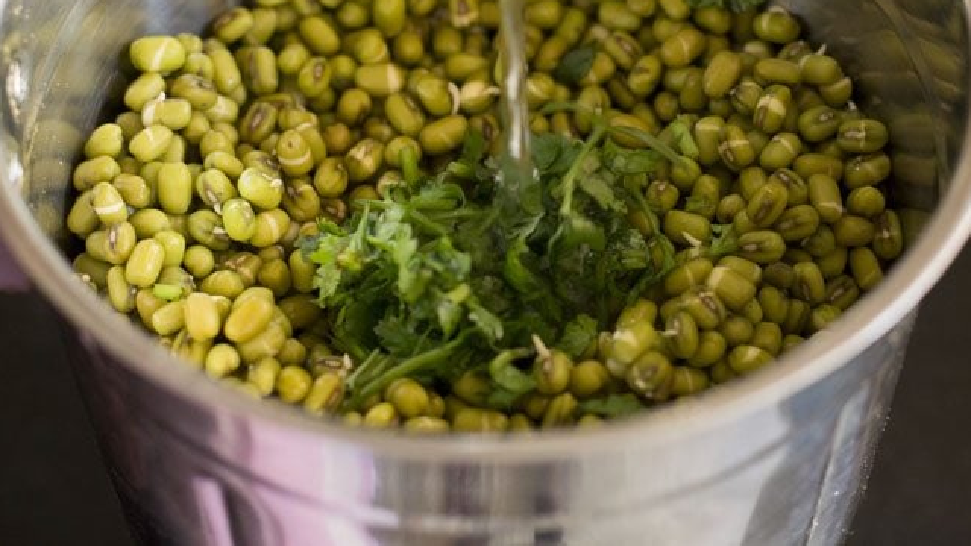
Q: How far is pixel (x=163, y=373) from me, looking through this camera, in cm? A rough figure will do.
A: 24 cm.
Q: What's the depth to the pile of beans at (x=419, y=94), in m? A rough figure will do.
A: 0.32 m.
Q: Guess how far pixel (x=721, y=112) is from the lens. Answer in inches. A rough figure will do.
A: 13 in.
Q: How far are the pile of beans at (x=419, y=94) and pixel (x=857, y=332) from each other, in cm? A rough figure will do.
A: 9 cm.
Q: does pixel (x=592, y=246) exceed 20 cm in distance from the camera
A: Yes.
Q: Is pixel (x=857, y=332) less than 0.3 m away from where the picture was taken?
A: Yes.
